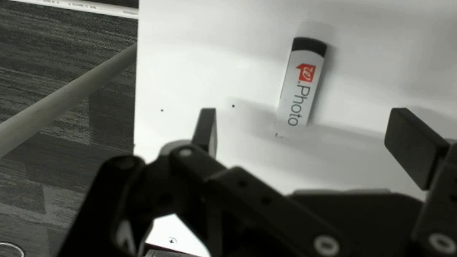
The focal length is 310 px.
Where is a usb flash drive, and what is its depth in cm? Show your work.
Pixel: (302, 85)
Edges: (290, 129), (311, 38)
Span in the image = √((311 − 290)² + (129 − 38)²) = 93 px
Real span ≈ 5.6 cm
Distance = focal length × real span ÷ span in the image = 310 × 5.6 ÷ 93 = 18.7 cm
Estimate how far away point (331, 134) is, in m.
0.19
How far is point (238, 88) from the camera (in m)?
0.19
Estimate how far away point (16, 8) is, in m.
1.23
